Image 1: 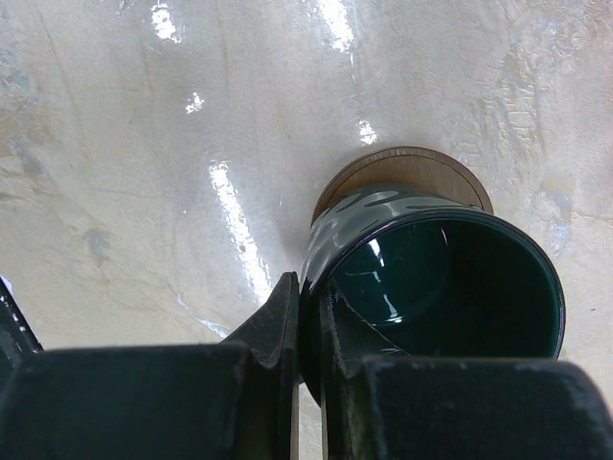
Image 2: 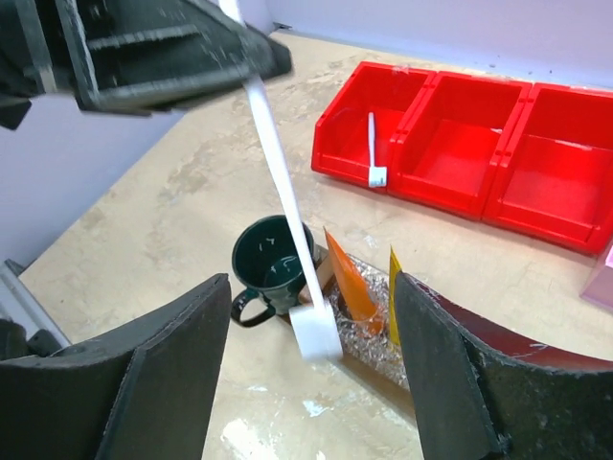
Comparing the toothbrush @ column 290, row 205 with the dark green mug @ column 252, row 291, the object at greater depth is the dark green mug.
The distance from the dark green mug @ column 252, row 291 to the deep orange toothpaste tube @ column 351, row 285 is 12.8 cm.
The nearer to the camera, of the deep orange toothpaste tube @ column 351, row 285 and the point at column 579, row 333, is the deep orange toothpaste tube @ column 351, row 285.
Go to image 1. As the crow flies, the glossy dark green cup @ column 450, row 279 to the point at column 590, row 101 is 13.0 cm.
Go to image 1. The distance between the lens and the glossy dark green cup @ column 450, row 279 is 20.1 cm.
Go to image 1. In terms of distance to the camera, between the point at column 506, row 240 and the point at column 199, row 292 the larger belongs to the point at column 199, row 292.
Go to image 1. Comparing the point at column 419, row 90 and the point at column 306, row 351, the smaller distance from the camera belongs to the point at column 306, row 351.
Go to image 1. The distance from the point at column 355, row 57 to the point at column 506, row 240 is 13.2 cm.
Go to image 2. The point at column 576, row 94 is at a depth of 43.7 cm.
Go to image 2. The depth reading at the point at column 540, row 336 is 38.3 cm.
